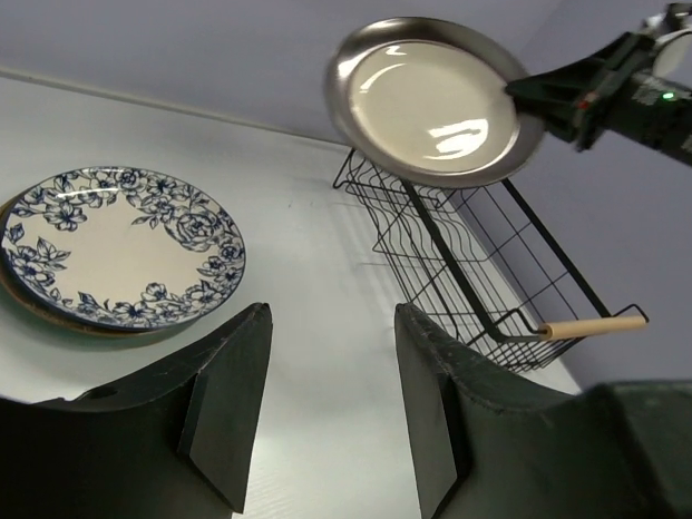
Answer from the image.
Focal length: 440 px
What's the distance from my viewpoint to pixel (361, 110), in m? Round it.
0.39 m
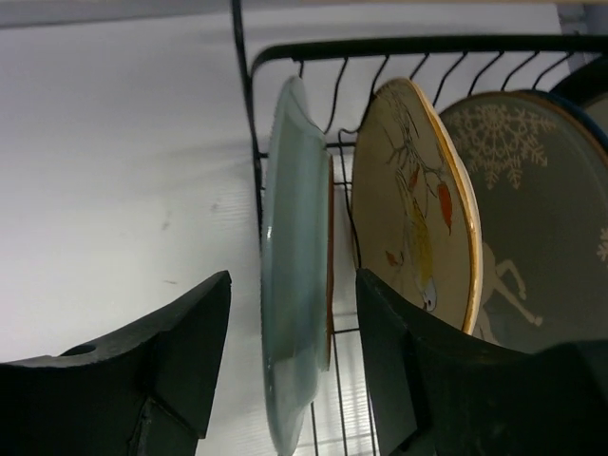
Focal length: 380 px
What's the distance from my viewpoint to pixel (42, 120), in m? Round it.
0.33 m
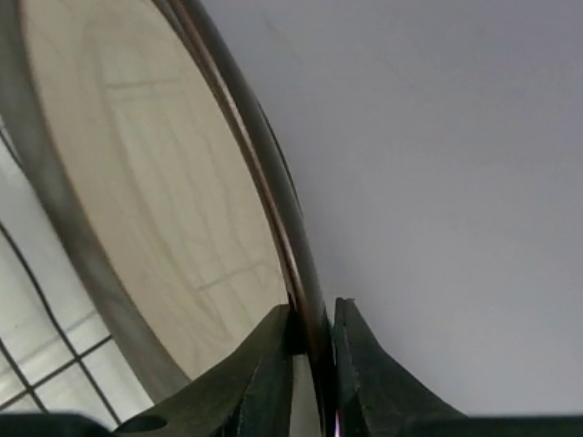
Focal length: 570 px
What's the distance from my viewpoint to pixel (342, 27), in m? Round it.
0.31 m
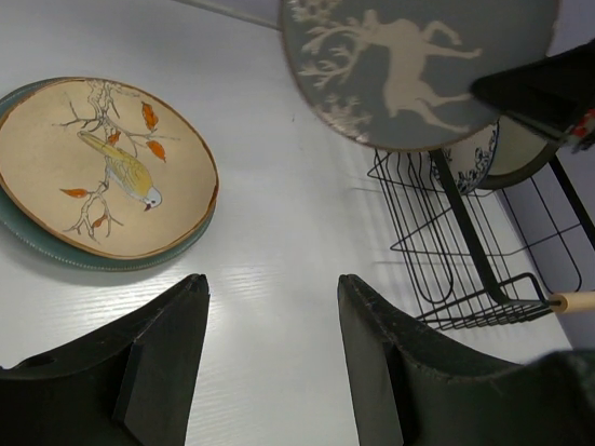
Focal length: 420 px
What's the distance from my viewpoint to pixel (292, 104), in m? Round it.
0.64 m
